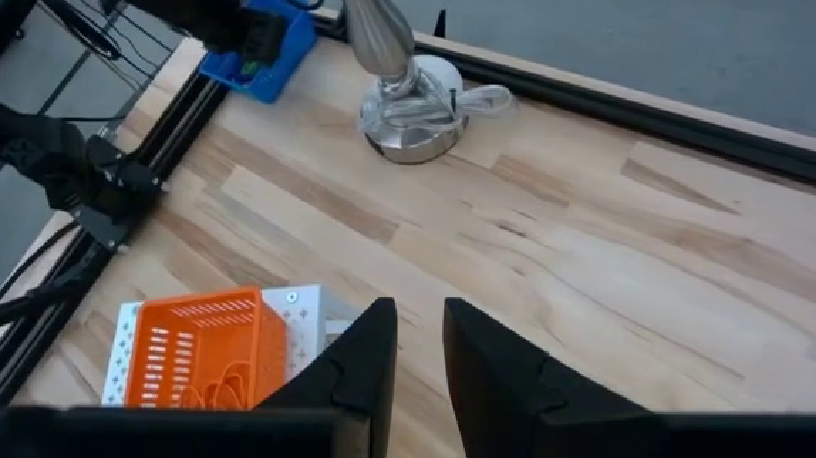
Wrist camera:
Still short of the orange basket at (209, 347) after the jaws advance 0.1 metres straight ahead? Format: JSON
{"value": true}

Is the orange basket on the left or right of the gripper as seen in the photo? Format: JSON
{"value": "left"}

